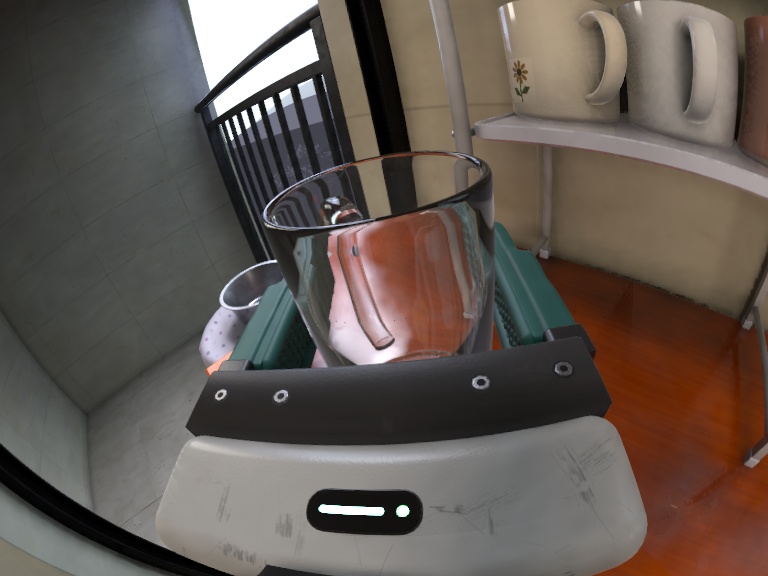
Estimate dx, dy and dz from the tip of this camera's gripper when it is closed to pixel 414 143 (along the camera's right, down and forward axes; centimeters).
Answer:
(4.0, -21.4, 30.9)

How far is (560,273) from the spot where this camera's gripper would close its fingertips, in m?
0.290

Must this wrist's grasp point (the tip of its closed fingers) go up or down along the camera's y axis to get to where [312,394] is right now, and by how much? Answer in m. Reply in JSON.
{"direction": "down", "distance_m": 0.037}

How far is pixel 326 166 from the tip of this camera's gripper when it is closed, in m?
18.715

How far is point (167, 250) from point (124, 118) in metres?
0.802

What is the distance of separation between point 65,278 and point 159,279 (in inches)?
23.49

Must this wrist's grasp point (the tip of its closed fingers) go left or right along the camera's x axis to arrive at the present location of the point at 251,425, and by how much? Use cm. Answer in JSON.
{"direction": "left", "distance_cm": 3.7}

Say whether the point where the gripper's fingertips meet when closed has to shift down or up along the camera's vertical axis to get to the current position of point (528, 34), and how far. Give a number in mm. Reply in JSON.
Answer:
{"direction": "up", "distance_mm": 152}

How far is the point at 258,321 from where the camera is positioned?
4.25 inches

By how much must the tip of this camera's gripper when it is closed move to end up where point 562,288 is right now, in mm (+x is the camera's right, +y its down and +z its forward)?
(200, 14, 176)

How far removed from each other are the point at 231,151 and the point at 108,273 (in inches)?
38.48

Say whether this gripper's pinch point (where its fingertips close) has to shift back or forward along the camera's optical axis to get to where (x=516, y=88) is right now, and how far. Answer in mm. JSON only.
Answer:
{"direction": "forward", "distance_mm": 31}

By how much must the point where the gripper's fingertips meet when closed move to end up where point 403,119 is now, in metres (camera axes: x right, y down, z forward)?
(0.022, -0.247, 0.289)

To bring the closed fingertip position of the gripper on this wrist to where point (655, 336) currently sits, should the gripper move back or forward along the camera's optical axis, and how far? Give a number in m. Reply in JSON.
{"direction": "forward", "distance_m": 0.084}

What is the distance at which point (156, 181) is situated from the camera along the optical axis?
134.9cm

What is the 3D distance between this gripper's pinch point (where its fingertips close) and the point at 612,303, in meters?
0.284

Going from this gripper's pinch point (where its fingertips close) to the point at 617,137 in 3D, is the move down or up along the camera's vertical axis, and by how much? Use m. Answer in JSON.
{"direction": "up", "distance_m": 0.063}

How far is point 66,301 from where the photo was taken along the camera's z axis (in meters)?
1.112

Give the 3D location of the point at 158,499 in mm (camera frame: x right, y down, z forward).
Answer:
(-931, 873, 863)

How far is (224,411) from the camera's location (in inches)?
2.52
